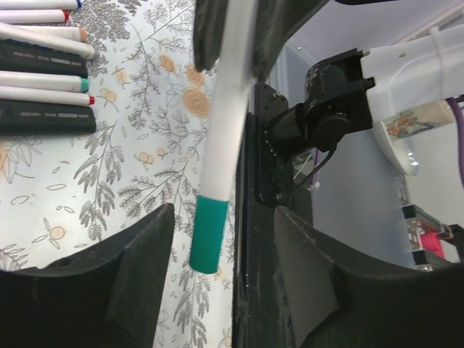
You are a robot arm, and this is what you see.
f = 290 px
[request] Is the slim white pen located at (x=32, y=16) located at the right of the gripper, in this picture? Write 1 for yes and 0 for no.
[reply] 0
